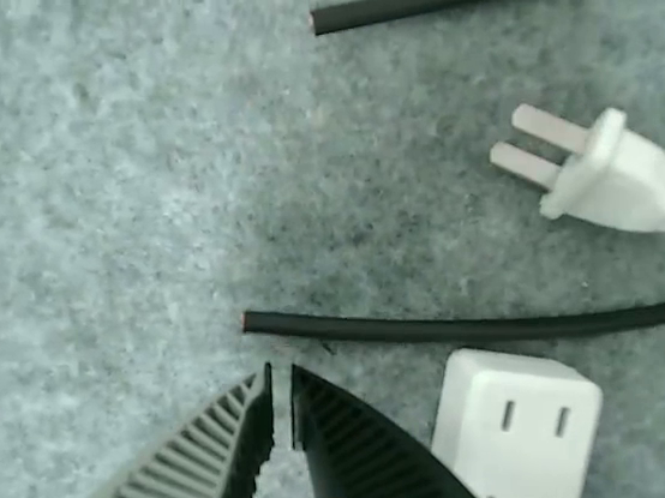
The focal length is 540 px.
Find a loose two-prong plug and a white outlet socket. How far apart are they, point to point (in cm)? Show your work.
Loose two-prong plug: at (610, 180), depth ≈ 10.5 cm
White outlet socket: at (520, 438), depth ≈ 11.6 cm
Gap across the image ≈ 5.4 cm
Depth gap = 11.6 - 10.5 = 1.1 cm
Total distance = √(gap across the image² + depth gap²) = √(5.4² + 1.1²) = 5.5 cm
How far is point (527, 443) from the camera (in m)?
0.116
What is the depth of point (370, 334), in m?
0.128
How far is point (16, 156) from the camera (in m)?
0.119
